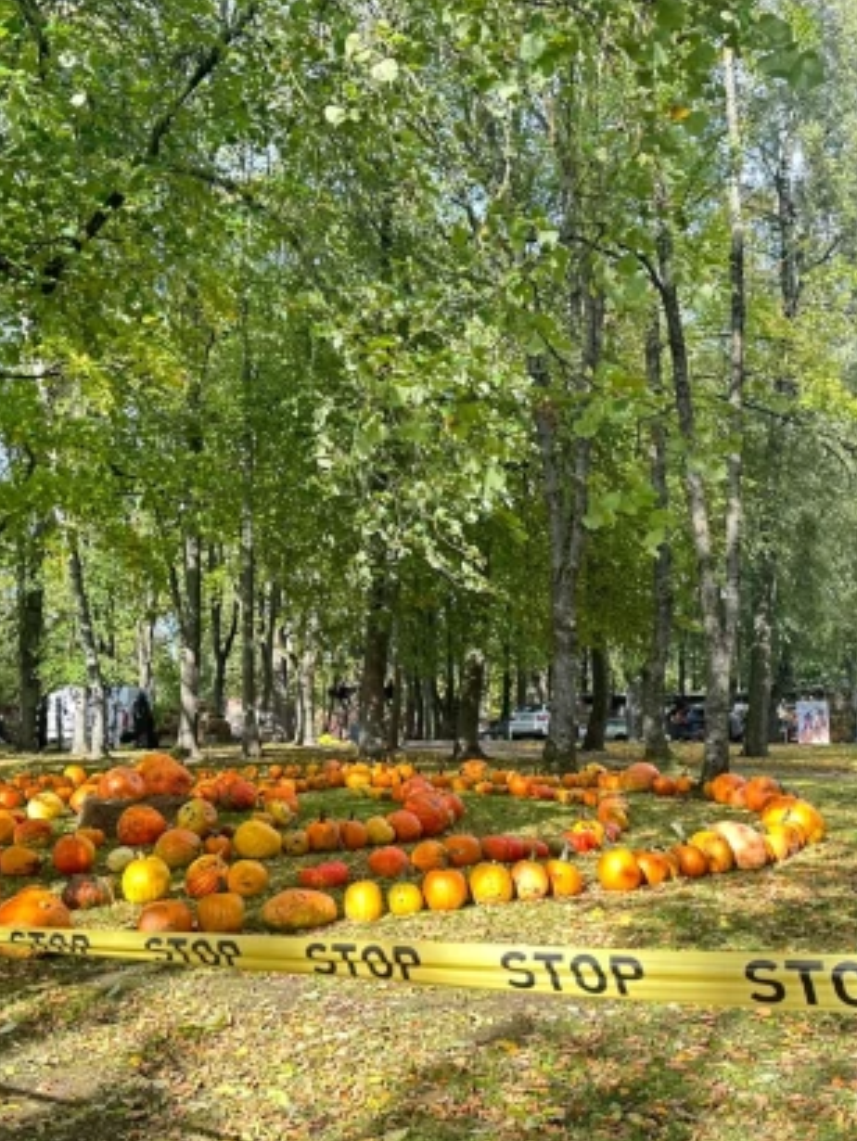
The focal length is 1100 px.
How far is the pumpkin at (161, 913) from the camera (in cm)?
671.5
